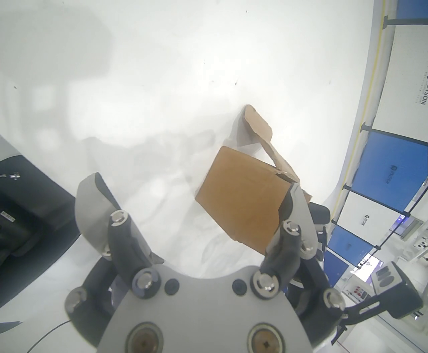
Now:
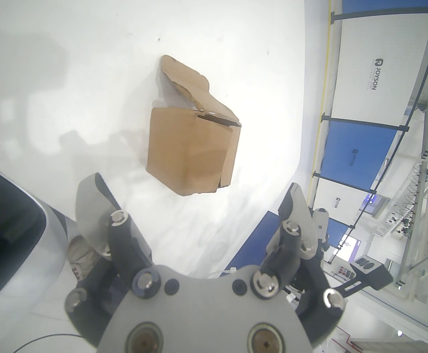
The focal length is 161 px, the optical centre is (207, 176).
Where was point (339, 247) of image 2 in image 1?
[359, 266]
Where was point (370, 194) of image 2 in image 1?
[403, 216]
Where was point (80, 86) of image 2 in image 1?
[166, 134]
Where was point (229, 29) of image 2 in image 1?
[301, 65]
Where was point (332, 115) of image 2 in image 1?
[373, 126]
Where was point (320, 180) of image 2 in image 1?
[350, 193]
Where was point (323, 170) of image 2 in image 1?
[354, 183]
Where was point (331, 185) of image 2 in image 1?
[362, 200]
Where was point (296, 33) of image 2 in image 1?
[360, 59]
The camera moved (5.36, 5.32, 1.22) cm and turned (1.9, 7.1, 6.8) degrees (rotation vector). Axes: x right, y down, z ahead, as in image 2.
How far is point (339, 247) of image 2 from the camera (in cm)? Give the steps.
In image 1: (359, 266)
Lens distortion: too large to triangulate
Estimated depth ≈ 476.5 cm
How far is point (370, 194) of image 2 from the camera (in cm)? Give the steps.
In image 1: (403, 216)
Lens distortion: too large to triangulate
Estimated depth ≈ 298.3 cm
